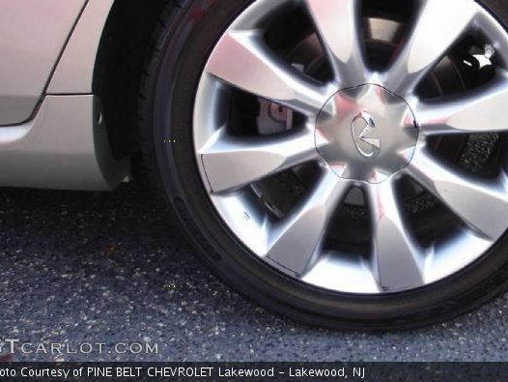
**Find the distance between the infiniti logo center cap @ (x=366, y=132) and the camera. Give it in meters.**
1.604 meters

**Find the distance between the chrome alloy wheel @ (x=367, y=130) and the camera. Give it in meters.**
1.603 meters

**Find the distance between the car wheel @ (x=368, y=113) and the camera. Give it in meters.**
1.598 meters

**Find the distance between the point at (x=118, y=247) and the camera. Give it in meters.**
1.881 meters

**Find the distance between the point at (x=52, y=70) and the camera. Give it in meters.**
1.589 meters

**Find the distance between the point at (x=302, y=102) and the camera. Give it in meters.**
1.602 meters

